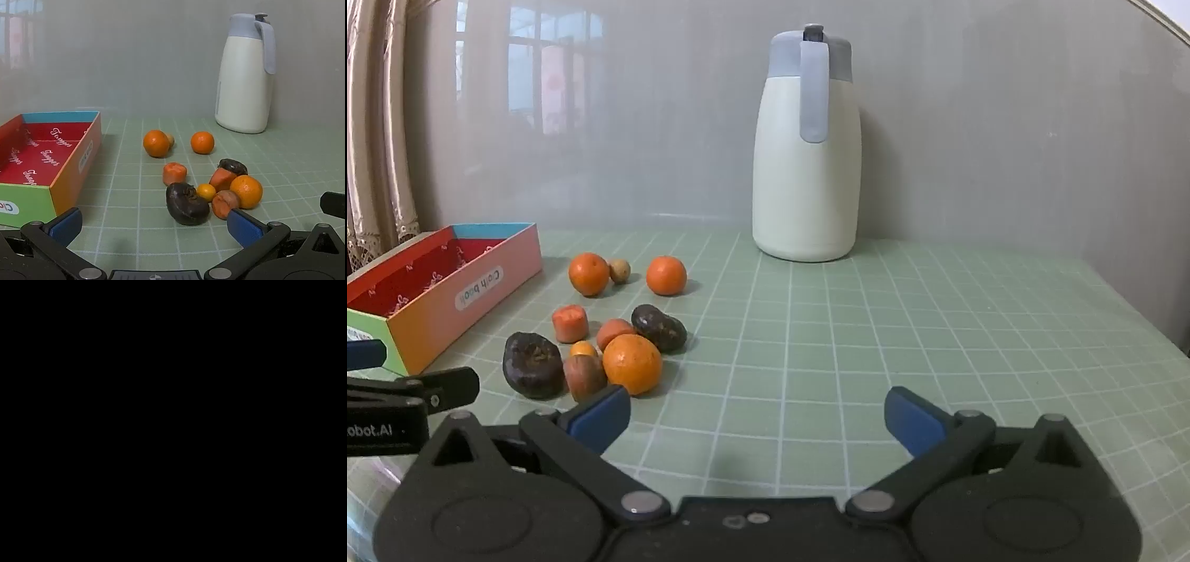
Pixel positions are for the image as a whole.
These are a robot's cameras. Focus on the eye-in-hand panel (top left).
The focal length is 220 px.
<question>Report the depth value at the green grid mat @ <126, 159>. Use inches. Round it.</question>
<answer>13</answer>
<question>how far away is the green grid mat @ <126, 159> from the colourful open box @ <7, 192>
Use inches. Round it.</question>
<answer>8</answer>
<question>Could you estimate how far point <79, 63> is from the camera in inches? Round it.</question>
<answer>20</answer>
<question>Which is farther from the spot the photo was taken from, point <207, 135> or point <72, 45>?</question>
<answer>point <72, 45></answer>
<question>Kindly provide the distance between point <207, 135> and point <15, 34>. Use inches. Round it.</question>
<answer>23</answer>
